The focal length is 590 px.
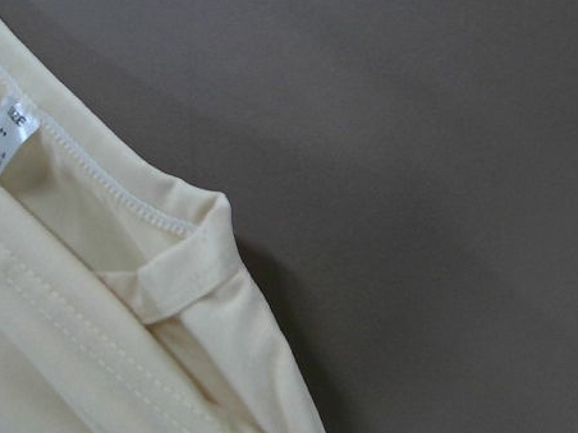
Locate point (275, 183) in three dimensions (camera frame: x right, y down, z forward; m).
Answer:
(-0.005, -0.011, 0.203)

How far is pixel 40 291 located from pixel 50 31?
3.81 inches

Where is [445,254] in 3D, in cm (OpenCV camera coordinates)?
(5.1, 1.2, 19.7)

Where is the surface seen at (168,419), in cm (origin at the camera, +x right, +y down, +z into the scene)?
(-3.5, 5.8, 17.0)

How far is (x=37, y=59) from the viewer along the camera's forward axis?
21.1 cm

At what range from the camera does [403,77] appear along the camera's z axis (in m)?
0.196

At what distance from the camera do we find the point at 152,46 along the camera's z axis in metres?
0.206

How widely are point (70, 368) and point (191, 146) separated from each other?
0.083 metres

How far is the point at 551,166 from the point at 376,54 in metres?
0.066

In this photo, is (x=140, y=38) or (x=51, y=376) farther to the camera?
(x=140, y=38)

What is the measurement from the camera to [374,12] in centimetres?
19.6

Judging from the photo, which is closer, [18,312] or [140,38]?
[18,312]

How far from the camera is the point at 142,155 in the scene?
0.208m

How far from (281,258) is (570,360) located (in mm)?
97

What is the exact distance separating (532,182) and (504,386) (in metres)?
0.066

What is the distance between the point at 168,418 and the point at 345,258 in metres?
0.076

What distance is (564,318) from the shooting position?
0.636 ft

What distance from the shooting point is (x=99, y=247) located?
19.7 cm

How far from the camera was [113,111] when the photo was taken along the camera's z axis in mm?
209

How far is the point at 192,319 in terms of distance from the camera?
17.8cm
